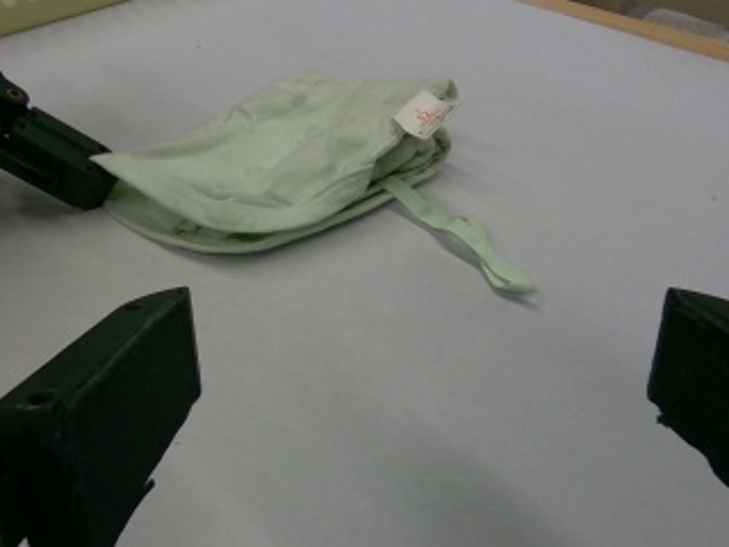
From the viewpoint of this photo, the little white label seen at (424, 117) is 8.8 in away.
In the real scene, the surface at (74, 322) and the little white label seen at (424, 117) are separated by 6.5 in, point to point.
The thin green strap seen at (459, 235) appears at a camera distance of 8.2 in.
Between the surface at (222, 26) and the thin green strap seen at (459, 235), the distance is 10.6 in.
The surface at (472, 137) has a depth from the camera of 10.2 in.
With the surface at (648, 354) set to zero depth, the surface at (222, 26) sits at 7.8 in.
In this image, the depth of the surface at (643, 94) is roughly 11.4 in.
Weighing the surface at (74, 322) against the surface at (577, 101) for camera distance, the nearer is the surface at (74, 322).
